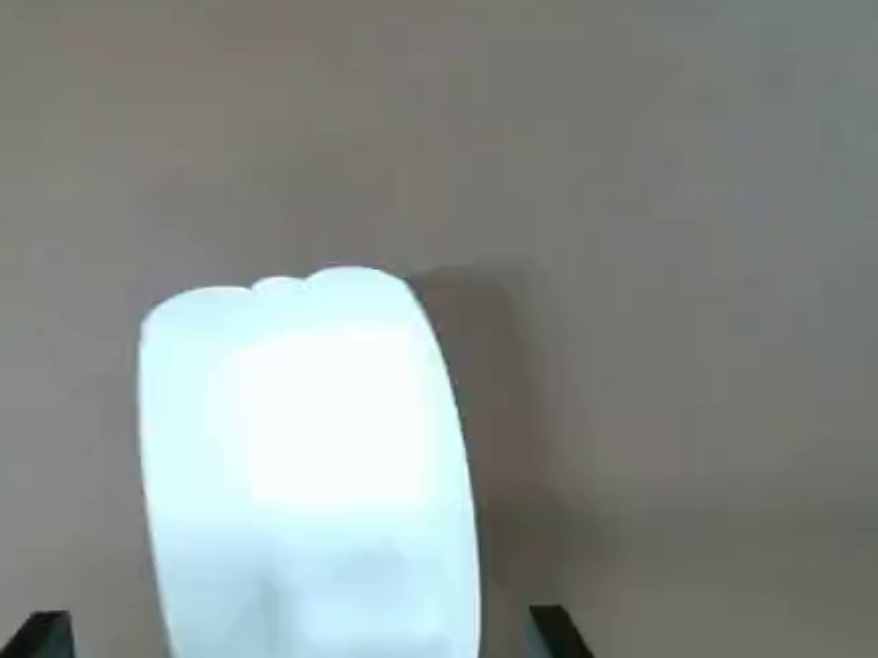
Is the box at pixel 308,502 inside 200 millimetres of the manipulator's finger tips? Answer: yes
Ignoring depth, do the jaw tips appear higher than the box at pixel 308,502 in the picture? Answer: no
